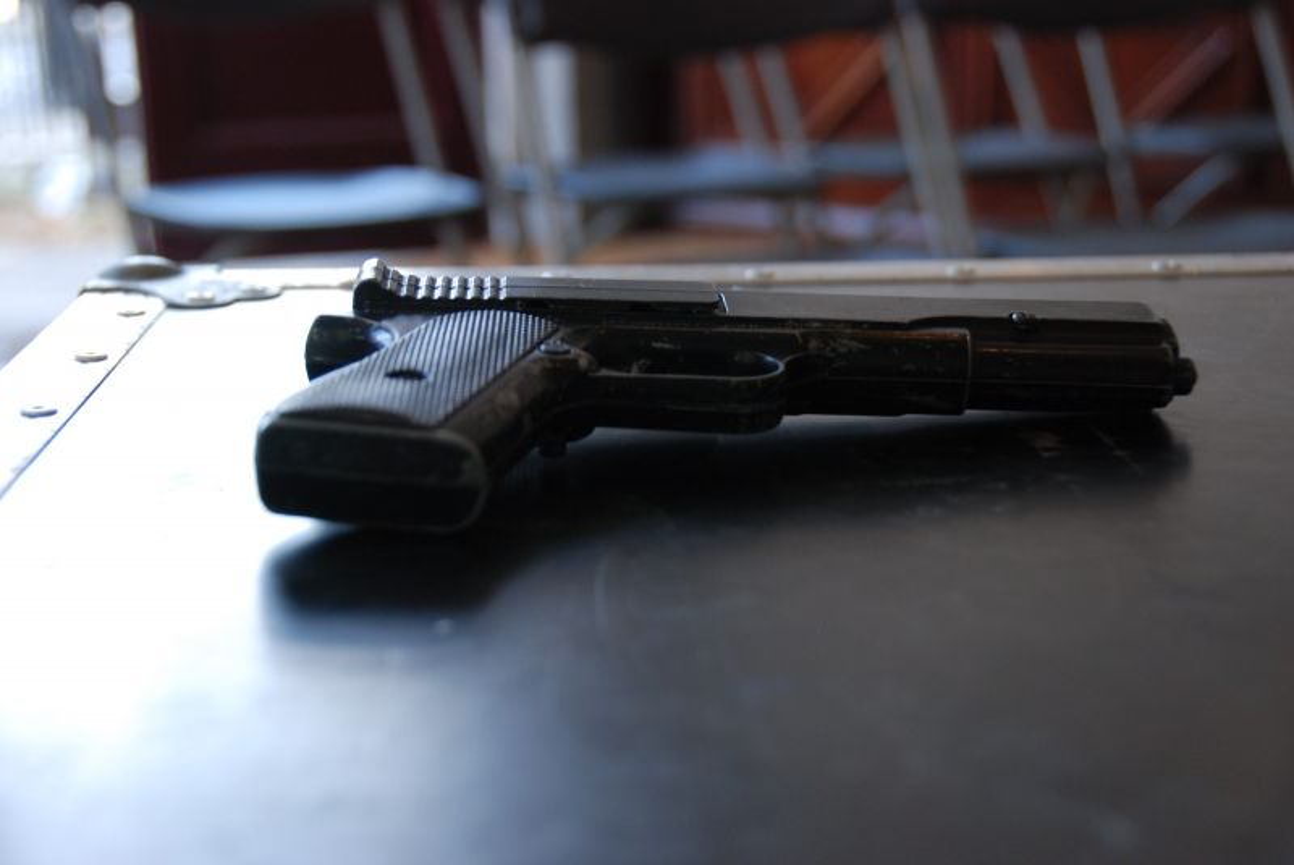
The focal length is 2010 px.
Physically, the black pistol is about 23 centimetres in length.
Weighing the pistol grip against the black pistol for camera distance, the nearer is the pistol grip.
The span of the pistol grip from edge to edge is 4 centimetres.
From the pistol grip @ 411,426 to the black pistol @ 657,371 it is 10 centimetres.
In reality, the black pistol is 4 centimetres wide.
